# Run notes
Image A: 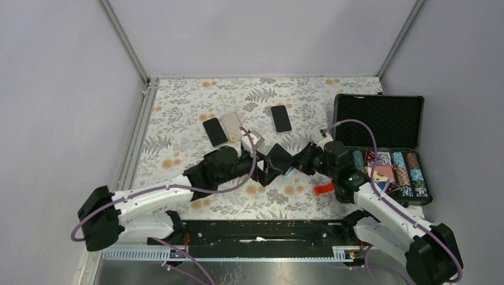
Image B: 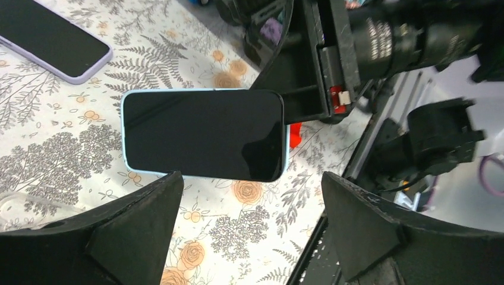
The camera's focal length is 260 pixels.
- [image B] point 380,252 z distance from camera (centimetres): 7.9
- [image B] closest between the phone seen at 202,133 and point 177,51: phone seen at 202,133
